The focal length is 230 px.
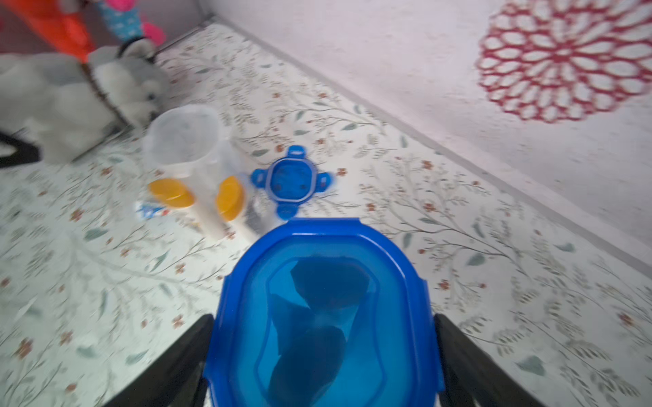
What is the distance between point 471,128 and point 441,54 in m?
0.126

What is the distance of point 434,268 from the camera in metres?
0.319

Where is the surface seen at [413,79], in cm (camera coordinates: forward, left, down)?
(39.7, -15.7, -19.5)

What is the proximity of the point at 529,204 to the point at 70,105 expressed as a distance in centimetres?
73.2

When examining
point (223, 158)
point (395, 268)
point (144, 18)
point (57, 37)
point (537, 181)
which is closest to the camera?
point (395, 268)

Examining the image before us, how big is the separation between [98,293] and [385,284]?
39.2 centimetres

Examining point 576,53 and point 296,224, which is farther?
point 576,53

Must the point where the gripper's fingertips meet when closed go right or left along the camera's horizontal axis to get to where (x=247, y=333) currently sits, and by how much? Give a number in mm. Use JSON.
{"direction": "left", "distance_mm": 32}

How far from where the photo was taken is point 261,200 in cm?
36.4

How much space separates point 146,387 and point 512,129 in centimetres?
46.8

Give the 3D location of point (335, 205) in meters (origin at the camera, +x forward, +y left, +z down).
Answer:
(0.359, -0.019, 0.009)

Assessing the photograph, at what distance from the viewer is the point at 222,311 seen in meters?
0.095

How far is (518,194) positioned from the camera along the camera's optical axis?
14.89 inches

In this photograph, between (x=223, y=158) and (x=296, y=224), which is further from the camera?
(x=223, y=158)

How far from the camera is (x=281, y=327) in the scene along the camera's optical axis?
0.311 ft

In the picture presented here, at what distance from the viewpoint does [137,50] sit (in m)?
0.371

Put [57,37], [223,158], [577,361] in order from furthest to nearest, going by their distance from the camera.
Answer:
[57,37], [577,361], [223,158]

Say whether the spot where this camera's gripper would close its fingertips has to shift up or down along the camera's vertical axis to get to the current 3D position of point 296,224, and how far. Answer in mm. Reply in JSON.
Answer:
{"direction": "up", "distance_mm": 38}

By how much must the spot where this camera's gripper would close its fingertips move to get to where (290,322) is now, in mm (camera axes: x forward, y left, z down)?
(1, 14, -2)

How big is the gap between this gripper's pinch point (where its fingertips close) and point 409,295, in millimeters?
39

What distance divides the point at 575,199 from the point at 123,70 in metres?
0.736

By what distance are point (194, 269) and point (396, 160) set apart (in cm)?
35.5

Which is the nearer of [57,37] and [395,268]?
[395,268]

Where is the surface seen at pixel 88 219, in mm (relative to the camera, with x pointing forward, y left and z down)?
(349, 361, 29)

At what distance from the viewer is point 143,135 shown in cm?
42.1

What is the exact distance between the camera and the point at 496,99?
337mm

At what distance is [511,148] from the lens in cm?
36.7
